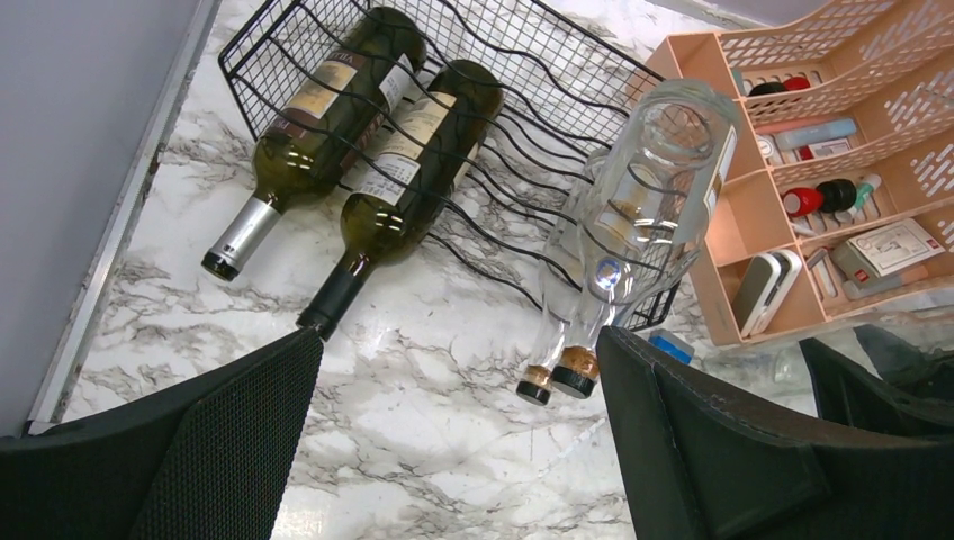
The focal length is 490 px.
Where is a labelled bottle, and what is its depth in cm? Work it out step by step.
Pixel: (654, 196)
Edge pixels: (580, 217), (693, 260)
Span in the image = sqrt((693 - 580)^2 + (260 - 217)^2) = 121 px
Real span ≈ 8.4 cm
Depth = focal length * real span / span in the image = 490 * 8.4 / 121 = 34.0 cm
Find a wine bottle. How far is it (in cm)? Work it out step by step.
Pixel: (303, 158)
Edge pixels: (275, 118), (343, 171)
Span in the image = sqrt((343 - 275)^2 + (171 - 118)^2) = 86 px
Real span ≈ 6.9 cm
Depth = focal length * real span / span in the image = 490 * 6.9 / 86 = 39.3 cm
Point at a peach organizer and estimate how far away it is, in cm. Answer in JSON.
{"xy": [843, 47], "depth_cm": 58.6}
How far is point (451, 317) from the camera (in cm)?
47.4
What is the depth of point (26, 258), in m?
0.370
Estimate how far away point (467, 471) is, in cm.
44.4
